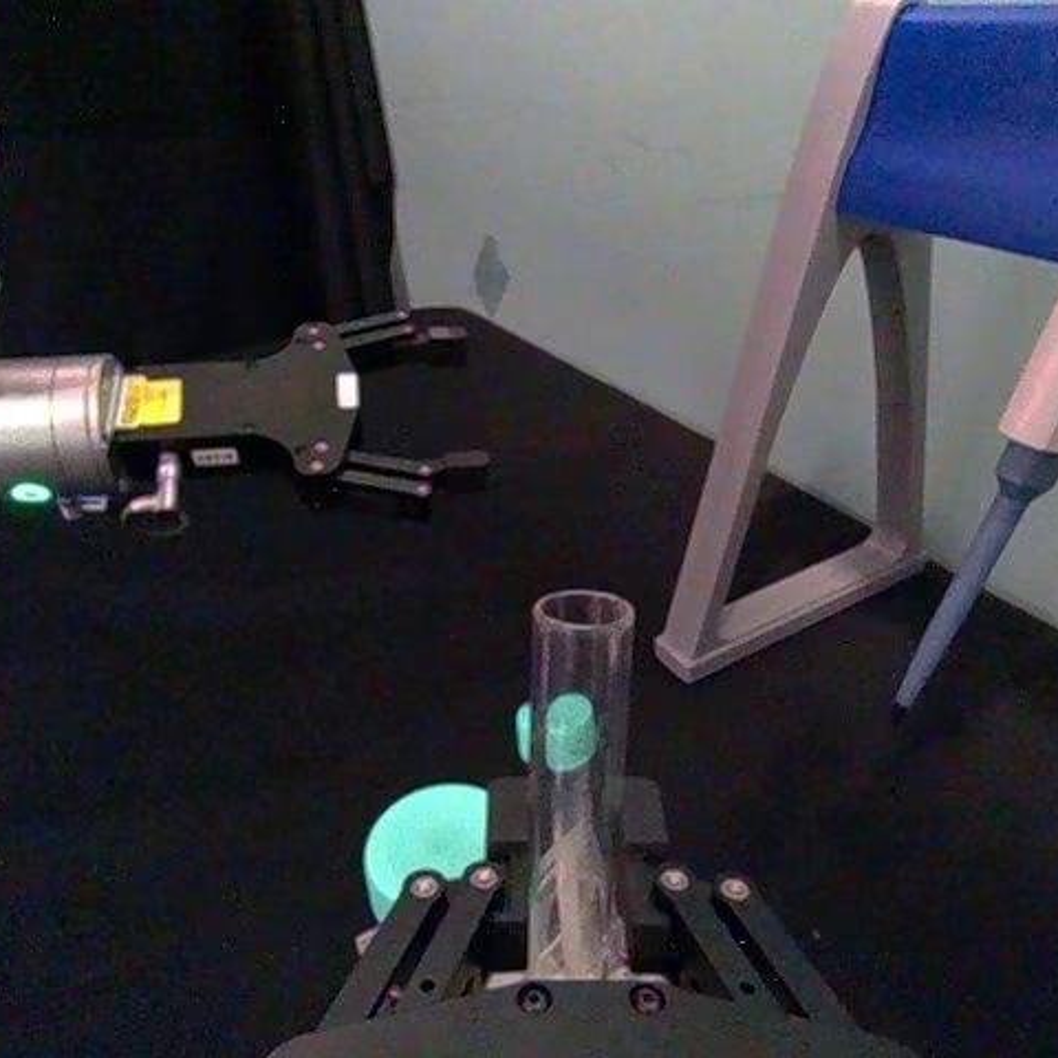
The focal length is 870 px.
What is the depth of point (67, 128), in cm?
78.1
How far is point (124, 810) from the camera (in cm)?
34.4
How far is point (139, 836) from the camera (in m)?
0.333
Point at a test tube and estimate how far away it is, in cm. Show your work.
Location: (565, 843)
Edges: (529, 783), (621, 786)
Span in pixels = √((621 − 529)² + (786 − 783)²) = 92 px
Real span ≈ 1.5 cm
Distance from the camera = focal length × real span ÷ span in pixels = 870 × 1.5 ÷ 92 = 14.2 cm
